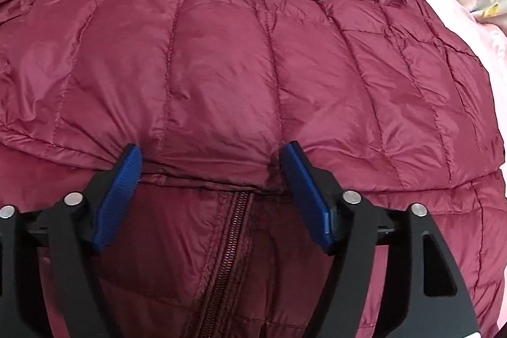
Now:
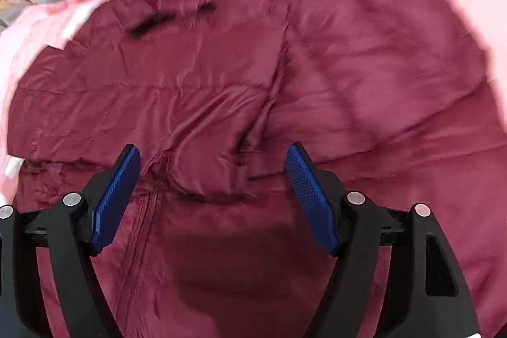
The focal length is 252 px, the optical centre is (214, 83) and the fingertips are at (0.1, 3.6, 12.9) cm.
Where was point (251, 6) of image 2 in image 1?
[369, 21]
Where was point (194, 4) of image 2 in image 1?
out of view
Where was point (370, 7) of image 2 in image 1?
[457, 78]
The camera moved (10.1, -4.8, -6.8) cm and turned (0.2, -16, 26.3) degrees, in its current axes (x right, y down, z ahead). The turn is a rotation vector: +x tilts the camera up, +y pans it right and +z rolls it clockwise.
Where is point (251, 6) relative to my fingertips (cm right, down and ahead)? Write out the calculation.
In image 1: (369, 21)
Lens distortion: too large to triangulate
Depth ≈ 20.2 cm
Right of the camera ≈ 3.1 cm
Down from the camera ≈ -6.4 cm
From the fingertips = (right, down, depth) − fingertips = (3.1, -6.4, 20.2) − (0.1, 3.6, 12.9) = (3.0, -10.0, 7.3) cm
Between the fingers? no
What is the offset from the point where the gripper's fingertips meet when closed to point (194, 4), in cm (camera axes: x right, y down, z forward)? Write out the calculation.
In image 1: out of view, so can't triangulate
Depth ≈ 25.8 cm
Right of the camera ≈ -2.1 cm
Down from the camera ≈ -8.4 cm
From the fingertips = (right, down, depth) − fingertips = (-2.1, -8.4, 25.8) − (0.1, 3.6, 12.9) = (-2.2, -12.0, 12.9) cm
Between the fingers? no
